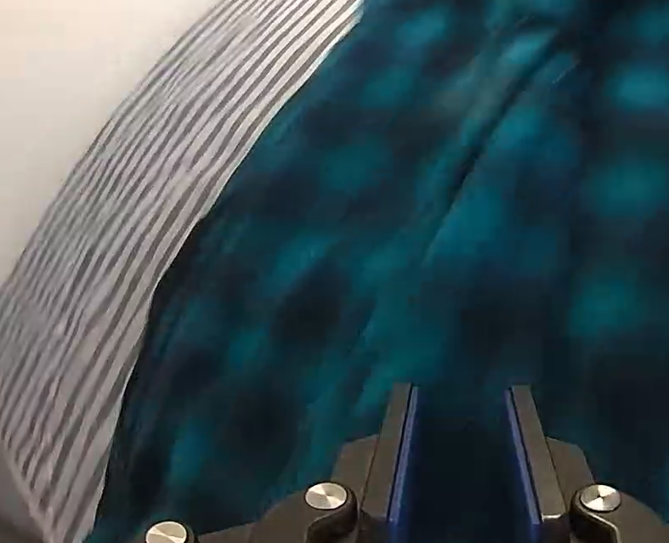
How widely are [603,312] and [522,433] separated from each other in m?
0.075

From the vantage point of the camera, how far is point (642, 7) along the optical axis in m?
0.205

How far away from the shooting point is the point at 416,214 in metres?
0.214

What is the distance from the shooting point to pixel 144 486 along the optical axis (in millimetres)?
216

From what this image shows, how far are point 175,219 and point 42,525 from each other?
0.774 feet

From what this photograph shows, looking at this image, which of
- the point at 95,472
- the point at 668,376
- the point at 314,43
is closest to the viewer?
the point at 668,376

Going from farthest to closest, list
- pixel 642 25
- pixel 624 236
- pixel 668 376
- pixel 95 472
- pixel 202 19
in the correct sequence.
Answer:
1. pixel 202 19
2. pixel 95 472
3. pixel 642 25
4. pixel 624 236
5. pixel 668 376

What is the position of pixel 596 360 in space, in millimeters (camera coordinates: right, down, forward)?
(78, 28, 142)

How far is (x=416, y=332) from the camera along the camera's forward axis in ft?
0.575

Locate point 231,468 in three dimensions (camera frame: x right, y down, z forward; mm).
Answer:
(-43, 76, 194)

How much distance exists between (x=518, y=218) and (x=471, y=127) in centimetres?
6.1

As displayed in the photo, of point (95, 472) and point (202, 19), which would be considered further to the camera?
point (202, 19)

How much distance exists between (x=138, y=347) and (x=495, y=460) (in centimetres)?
24.2

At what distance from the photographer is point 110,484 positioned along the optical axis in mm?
235

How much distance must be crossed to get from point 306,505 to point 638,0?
0.877 feet

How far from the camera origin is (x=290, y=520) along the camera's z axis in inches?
2.95

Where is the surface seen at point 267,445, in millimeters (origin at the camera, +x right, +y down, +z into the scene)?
(-27, 66, 192)

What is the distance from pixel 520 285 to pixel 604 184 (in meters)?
0.052

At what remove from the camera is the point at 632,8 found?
208 millimetres

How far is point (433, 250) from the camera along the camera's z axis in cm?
18.9

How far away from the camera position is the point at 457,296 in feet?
0.574

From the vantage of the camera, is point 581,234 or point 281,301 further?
point 281,301

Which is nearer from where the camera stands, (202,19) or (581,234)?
(581,234)
